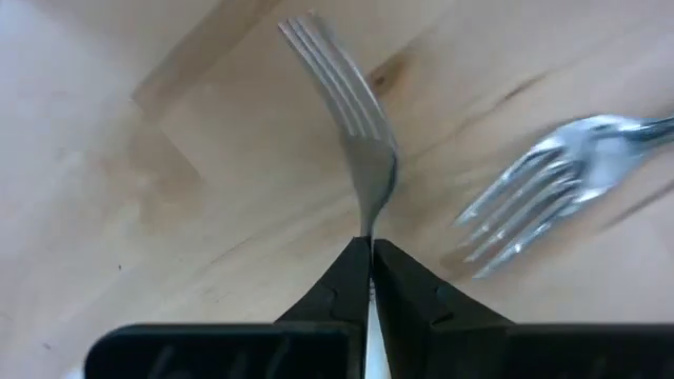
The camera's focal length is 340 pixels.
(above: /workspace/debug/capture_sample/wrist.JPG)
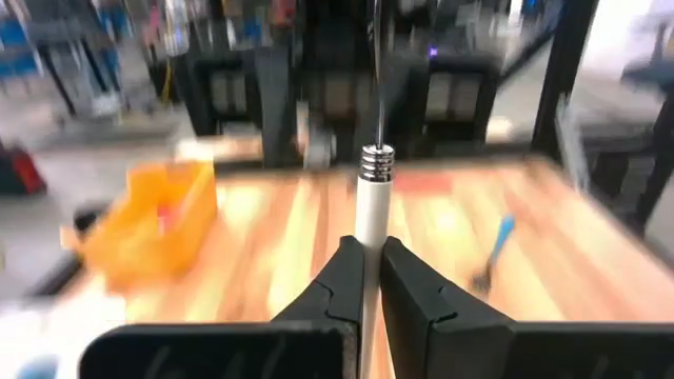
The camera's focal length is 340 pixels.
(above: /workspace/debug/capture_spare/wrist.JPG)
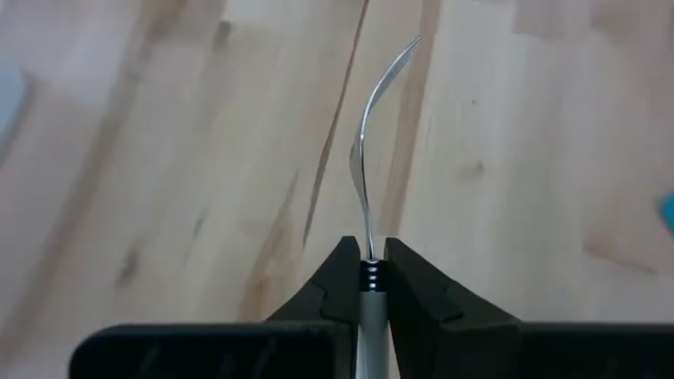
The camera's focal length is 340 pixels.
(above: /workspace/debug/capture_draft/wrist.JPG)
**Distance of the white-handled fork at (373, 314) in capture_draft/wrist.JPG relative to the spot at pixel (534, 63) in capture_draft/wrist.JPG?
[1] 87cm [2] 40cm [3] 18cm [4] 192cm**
3

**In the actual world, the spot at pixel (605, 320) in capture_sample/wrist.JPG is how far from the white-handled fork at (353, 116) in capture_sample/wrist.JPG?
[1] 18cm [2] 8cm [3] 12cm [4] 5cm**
3

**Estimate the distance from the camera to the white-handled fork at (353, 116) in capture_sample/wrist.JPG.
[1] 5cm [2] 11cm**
2

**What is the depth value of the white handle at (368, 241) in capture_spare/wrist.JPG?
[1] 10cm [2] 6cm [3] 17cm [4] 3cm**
1

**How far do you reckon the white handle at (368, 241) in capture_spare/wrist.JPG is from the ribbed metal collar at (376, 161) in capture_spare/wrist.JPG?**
2cm.

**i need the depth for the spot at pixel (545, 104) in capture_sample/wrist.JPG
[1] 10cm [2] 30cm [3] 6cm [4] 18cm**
1

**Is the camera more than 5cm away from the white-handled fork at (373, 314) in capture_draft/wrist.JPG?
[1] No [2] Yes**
2

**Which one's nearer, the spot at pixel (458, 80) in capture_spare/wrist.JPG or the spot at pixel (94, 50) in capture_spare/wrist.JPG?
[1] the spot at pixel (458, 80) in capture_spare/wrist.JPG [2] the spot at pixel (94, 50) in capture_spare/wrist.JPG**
1

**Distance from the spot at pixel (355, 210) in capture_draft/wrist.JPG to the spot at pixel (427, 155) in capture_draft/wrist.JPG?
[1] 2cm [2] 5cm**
2

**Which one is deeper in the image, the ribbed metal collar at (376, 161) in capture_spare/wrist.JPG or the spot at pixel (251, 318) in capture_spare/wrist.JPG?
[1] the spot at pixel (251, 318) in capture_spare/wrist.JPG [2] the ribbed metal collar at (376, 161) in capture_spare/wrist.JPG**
1

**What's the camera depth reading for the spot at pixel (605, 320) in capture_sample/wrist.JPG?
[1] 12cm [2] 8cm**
1

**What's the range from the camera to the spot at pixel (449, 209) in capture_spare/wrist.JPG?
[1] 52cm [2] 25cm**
1

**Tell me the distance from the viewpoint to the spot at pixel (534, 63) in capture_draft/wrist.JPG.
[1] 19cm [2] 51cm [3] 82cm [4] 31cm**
1

